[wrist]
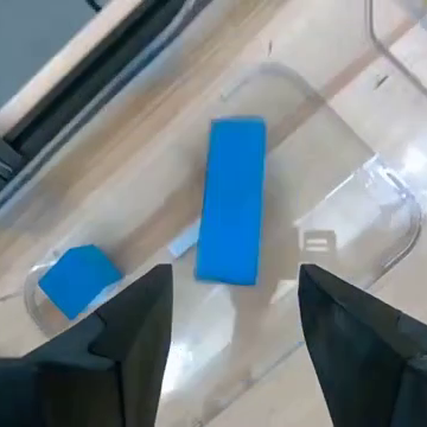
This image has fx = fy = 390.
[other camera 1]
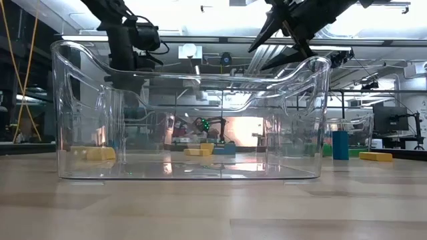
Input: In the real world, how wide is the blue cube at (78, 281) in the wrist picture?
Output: 1.6 inches.
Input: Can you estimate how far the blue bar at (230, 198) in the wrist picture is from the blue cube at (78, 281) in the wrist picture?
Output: 3.8 inches.
